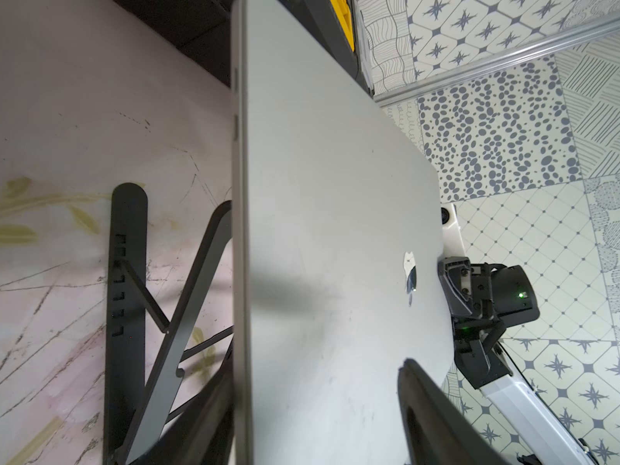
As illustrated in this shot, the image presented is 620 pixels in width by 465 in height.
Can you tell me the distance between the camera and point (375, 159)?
0.17m

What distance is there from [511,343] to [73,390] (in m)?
0.84

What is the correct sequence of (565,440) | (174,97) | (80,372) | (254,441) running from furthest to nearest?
(565,440)
(174,97)
(80,372)
(254,441)

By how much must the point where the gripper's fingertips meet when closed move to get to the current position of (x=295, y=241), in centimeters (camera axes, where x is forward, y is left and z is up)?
(0.2, 0.9, 4.5)

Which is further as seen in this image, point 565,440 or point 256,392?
point 565,440

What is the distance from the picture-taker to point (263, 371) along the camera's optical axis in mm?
83

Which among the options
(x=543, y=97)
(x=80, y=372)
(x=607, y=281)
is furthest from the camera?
(x=543, y=97)

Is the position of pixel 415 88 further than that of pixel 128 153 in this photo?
Yes

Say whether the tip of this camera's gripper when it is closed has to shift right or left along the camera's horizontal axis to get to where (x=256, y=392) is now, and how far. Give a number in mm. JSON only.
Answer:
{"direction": "left", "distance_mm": 20}

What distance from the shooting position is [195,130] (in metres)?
0.33

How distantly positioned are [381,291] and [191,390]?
0.25 m

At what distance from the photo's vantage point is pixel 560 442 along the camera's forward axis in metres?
0.36

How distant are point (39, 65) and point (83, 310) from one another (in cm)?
18.1

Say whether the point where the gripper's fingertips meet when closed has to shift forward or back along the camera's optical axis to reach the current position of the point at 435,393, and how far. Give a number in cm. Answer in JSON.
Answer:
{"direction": "back", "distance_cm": 2.2}

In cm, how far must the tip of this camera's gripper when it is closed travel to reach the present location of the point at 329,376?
1.7

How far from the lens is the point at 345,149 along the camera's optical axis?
0.449 ft

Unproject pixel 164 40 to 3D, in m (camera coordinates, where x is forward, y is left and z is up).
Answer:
(0.306, 0.169, 0.209)

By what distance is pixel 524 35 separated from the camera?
0.61m

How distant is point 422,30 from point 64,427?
2.641 feet

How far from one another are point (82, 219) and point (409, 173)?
27.7cm

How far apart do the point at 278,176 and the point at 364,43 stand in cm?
47.9

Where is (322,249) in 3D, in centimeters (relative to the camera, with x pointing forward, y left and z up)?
(11.1, -0.5, -0.7)

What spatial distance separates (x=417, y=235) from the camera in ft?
0.76

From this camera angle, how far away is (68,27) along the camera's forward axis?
0.739 ft

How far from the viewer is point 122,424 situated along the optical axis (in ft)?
0.74

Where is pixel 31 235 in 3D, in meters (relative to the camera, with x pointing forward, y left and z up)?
(0.194, 0.197, -0.002)
